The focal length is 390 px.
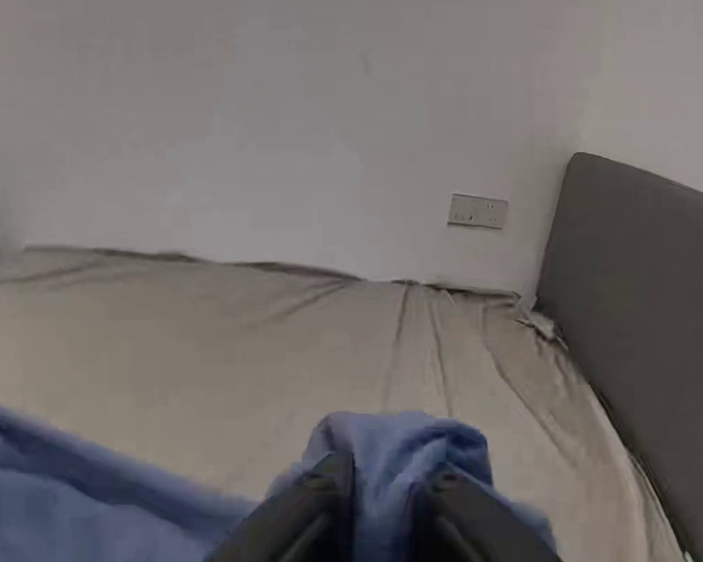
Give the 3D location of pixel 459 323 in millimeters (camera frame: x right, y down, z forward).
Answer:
(297, 117, 1053)

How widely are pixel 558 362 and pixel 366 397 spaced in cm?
53.2

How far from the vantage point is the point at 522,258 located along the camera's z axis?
1227mm

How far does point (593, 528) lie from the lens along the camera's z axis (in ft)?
1.56

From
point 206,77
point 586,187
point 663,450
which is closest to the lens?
point 663,450

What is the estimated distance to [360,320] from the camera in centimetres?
102.7

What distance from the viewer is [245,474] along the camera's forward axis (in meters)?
0.57

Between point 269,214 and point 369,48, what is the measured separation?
0.58 metres

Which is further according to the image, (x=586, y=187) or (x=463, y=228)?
(x=463, y=228)

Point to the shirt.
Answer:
(393, 477)

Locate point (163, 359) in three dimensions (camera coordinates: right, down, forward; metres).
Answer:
(-0.419, 0.169, 0.802)

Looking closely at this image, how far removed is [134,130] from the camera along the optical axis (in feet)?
3.62

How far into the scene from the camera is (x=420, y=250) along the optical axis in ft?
4.07

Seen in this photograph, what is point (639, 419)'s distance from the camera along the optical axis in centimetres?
60.9

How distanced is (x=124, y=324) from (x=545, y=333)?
1.13m

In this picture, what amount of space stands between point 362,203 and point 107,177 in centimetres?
88.5

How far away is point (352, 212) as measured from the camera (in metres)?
1.20

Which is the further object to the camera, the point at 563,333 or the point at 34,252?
the point at 34,252
